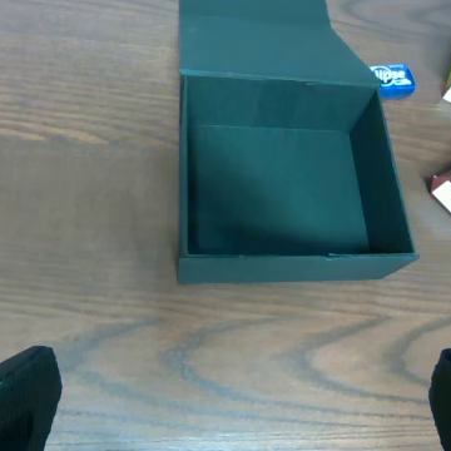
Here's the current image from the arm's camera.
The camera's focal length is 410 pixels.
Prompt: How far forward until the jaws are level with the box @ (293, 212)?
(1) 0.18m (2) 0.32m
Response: 2

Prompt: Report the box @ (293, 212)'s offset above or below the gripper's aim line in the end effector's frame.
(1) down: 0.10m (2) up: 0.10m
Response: 1

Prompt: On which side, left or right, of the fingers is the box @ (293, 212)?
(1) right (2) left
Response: 1

